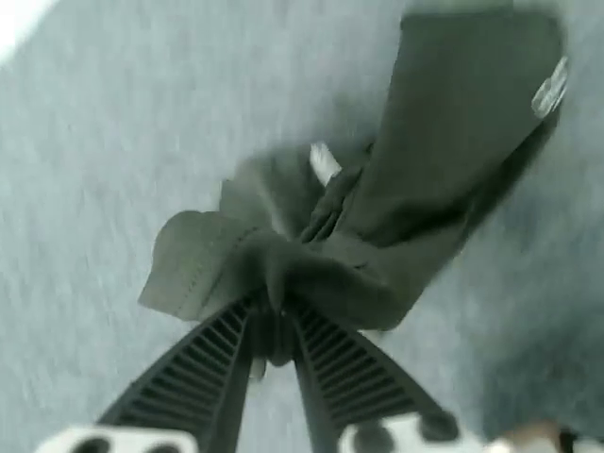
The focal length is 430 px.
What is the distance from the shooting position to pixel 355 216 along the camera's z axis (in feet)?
0.688

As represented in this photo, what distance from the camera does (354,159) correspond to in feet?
0.808

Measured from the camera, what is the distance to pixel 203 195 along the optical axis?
0.891ft

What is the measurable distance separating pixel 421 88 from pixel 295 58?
79mm

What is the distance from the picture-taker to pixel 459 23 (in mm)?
220

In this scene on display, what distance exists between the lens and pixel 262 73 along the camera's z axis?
258 mm

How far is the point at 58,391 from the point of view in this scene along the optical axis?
1.031ft

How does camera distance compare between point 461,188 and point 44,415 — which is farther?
point 44,415

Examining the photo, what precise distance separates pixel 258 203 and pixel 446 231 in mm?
101

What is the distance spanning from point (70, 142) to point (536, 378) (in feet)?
1.057

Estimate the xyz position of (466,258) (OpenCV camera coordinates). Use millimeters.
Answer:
(97, 20, 242)

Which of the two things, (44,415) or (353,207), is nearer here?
(353,207)

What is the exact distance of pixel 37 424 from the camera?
1.066 feet

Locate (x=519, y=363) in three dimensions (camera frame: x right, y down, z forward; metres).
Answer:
(0.125, 0.079, 0.240)

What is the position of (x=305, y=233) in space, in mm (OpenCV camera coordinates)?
(6, 6, 223)

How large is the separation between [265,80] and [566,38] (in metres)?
0.163

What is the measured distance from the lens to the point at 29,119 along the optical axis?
0.982 ft

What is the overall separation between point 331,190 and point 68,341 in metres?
0.222

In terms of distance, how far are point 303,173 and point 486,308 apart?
12.8cm

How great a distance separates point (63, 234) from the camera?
0.298 m
